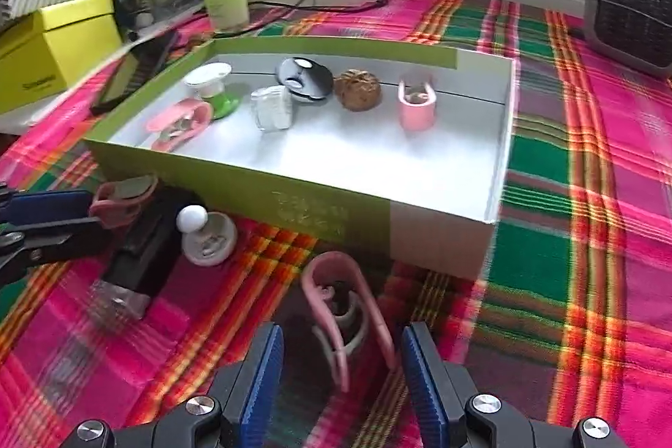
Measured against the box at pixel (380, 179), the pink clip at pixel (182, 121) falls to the left in the image.
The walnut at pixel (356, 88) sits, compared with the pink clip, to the right in the photo.
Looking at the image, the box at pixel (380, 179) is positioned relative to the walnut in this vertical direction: down.
